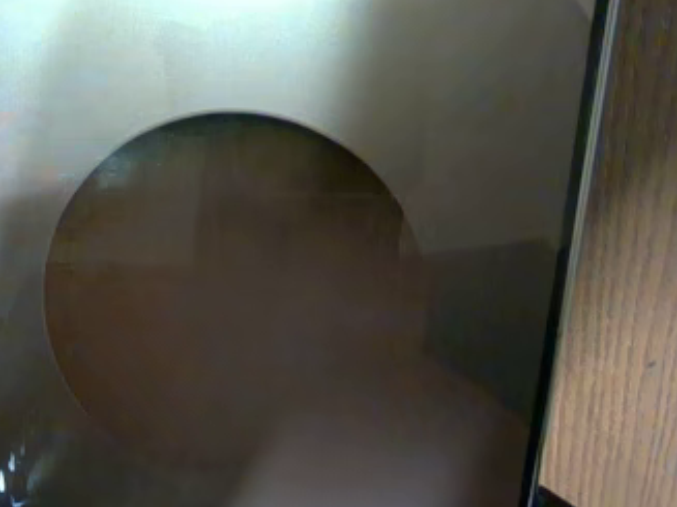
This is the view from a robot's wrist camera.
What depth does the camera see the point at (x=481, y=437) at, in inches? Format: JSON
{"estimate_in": 4}
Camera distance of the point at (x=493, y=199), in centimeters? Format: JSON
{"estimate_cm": 9}
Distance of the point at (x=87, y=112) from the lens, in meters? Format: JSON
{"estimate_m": 0.08}
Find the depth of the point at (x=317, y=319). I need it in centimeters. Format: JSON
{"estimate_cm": 9}
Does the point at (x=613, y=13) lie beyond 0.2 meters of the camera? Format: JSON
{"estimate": false}
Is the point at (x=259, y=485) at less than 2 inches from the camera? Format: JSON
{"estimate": false}
